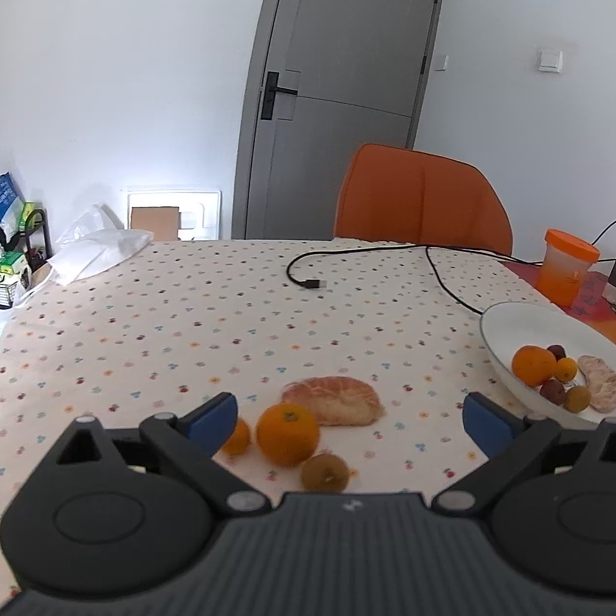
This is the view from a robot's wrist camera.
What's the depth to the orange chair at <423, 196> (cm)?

About 84.5 centimeters.

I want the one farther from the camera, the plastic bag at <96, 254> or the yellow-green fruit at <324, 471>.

The plastic bag.

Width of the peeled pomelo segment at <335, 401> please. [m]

About 0.036 meters.

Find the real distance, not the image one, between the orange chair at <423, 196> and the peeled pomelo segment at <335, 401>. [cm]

About 71.8 centimeters.

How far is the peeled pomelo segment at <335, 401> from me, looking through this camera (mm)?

About 245 millimeters.

